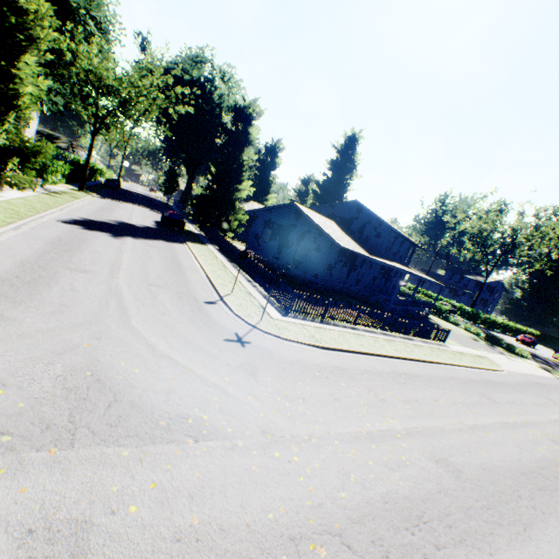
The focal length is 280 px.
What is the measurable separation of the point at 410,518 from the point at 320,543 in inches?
83.7

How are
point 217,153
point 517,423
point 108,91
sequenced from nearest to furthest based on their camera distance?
1. point 517,423
2. point 108,91
3. point 217,153

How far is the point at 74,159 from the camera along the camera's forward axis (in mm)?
69438

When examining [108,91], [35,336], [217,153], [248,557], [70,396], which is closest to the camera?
[248,557]

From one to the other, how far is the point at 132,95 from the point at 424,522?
36.9 meters

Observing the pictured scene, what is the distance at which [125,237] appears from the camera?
1839 cm

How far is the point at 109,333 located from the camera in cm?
730

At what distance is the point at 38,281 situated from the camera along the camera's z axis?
337 inches

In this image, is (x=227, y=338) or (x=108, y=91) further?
(x=108, y=91)

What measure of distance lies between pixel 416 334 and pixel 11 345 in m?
21.4

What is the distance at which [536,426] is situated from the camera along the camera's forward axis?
11906 millimetres

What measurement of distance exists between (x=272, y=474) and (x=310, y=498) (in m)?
0.73

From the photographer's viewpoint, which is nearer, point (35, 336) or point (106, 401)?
point (106, 401)

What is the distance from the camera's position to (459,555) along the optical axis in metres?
4.76

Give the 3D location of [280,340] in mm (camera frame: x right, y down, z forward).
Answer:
(51, 2379, 10953)

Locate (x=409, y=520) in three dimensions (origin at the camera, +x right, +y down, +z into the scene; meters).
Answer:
(2.35, 4.36, 5.07)

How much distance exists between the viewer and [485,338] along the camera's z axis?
33.9 meters

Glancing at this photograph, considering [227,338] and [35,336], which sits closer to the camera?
[35,336]

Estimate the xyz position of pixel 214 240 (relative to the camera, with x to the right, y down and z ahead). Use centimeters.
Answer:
(-703, -420, 3020)

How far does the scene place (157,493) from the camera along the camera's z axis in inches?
157

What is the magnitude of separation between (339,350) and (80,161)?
84501mm

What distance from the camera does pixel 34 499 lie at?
3.41 meters

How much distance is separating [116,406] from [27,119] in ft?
63.3
